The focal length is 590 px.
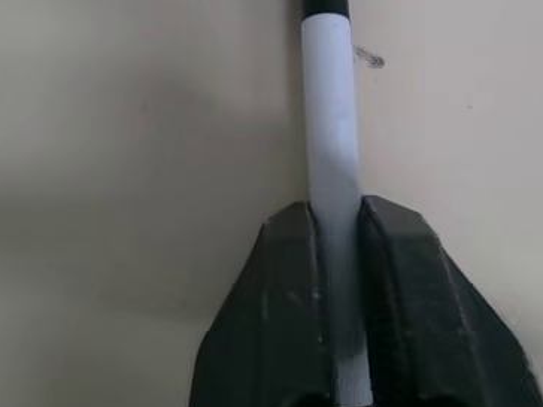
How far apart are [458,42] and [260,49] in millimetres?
40

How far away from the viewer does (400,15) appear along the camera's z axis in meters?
0.115

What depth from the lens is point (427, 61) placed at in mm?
114

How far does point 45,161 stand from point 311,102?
0.154ft

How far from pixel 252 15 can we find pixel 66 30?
0.034 metres

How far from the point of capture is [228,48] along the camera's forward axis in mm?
109

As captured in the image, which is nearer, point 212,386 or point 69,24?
point 212,386

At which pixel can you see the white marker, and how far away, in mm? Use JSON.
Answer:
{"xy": [330, 127], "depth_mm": 96}

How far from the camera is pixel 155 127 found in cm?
10.5

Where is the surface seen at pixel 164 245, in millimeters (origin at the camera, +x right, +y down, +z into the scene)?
(-18, 7, 102)

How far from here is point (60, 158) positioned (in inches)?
4.03

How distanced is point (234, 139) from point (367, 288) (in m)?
0.040

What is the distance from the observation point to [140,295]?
0.099 m

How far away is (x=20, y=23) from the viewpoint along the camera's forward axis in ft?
0.343

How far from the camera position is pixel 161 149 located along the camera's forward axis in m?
0.104

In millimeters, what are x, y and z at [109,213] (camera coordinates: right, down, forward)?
(-28, 2, 102)
